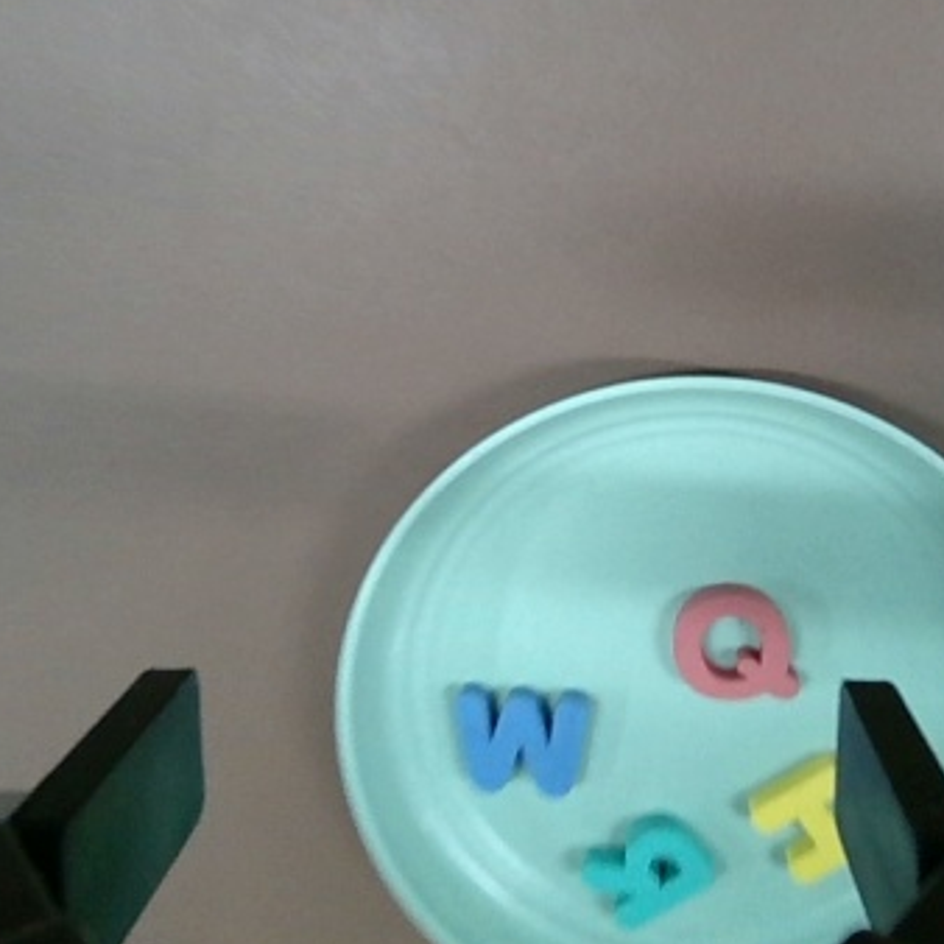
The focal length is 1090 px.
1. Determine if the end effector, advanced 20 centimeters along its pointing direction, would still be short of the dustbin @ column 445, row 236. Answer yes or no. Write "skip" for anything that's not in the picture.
skip
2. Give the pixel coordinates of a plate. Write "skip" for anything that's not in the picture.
column 610, row 537
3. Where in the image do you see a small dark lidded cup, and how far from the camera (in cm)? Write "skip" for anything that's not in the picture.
skip
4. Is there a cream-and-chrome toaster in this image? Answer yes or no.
no
